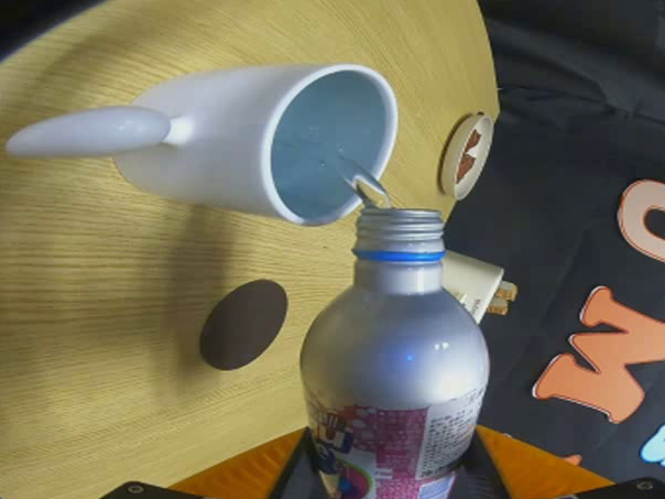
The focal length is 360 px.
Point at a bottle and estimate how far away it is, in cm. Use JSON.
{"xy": [393, 345], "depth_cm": 10.1}
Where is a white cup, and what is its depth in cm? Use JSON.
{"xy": [231, 139], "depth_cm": 10.0}
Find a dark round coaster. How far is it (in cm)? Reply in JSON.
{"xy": [241, 326], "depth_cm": 27.3}
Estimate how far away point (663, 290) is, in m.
0.678
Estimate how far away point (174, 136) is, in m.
0.101
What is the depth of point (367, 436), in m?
0.106
